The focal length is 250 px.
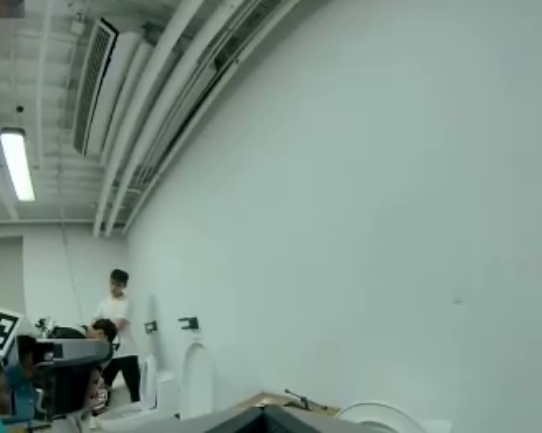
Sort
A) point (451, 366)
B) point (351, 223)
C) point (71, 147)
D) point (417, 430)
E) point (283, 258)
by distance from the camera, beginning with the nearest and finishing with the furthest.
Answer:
point (417, 430), point (451, 366), point (351, 223), point (283, 258), point (71, 147)

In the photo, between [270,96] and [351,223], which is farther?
[270,96]

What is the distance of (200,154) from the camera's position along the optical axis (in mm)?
1856

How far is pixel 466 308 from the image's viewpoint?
0.58 m

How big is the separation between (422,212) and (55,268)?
414.8cm

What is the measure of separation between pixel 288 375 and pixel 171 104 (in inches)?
76.72

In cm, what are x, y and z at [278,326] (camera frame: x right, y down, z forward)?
(3.8, 51.8, 110.6)

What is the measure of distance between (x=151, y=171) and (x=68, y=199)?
159.0 centimetres

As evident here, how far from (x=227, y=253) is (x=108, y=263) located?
2.82 m

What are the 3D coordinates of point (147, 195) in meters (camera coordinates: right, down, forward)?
(-1.405, -0.284, 2.766)

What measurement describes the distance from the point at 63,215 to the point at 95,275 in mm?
987

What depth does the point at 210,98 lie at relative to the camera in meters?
1.65

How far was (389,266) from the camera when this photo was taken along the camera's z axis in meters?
0.78

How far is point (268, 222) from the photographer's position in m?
1.24

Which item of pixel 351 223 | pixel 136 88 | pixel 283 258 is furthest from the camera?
pixel 136 88

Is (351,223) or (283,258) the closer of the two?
(351,223)

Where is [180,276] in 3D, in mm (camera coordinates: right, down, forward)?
(-754, 479, 1961)

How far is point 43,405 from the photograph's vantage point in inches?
7.69

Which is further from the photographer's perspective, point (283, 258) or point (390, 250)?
point (283, 258)

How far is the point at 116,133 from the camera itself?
6.147 ft

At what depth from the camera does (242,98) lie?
5.040ft

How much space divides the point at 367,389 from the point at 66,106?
109.10 inches

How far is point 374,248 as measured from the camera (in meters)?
0.83
